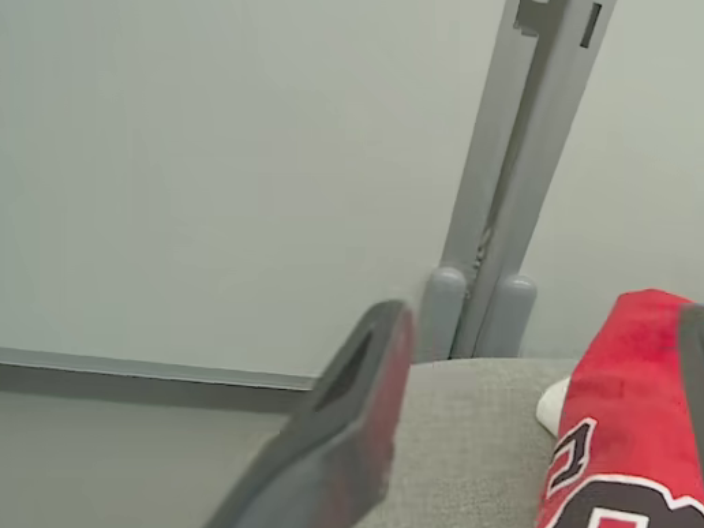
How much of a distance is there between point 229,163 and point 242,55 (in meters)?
0.09

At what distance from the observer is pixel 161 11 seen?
1.814ft

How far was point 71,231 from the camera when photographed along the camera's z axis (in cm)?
66.0

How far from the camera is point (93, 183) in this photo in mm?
633

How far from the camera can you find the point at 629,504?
0.612ft

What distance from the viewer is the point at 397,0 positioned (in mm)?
531

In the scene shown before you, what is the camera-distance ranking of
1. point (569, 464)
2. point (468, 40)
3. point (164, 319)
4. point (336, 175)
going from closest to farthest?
1. point (569, 464)
2. point (468, 40)
3. point (336, 175)
4. point (164, 319)

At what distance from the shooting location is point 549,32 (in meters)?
0.53

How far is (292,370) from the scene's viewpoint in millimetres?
737

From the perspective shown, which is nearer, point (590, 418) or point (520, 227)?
point (590, 418)

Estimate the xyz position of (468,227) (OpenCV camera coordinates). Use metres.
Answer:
(0.108, -0.036, 0.631)

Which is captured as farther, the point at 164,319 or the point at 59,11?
the point at 164,319

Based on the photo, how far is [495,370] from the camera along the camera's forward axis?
1.239ft

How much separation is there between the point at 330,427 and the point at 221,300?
61.8 centimetres

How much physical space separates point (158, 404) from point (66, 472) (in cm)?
11.7

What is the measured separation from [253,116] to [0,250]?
26.4 centimetres

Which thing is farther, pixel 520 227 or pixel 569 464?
pixel 520 227

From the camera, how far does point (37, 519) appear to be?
67.1 cm

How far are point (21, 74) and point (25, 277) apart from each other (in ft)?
0.63

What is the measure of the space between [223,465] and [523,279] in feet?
1.20

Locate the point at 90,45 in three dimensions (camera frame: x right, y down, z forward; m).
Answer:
(-0.188, -0.161, 0.570)

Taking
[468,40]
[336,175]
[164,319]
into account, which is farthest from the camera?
[164,319]

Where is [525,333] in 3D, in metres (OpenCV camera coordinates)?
(0.180, 0.071, 0.691)
